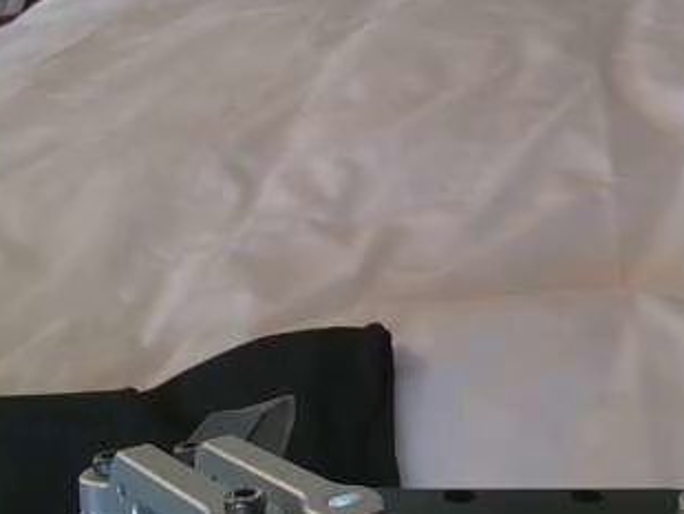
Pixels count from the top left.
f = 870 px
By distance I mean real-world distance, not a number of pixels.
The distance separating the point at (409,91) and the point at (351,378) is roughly 0.41 metres.
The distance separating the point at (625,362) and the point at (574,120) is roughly 0.30 metres.
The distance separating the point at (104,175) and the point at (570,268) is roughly 0.39 metres.
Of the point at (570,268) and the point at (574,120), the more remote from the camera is the point at (574,120).
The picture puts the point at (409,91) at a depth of 0.72 metres.
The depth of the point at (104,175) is 0.70 metres.
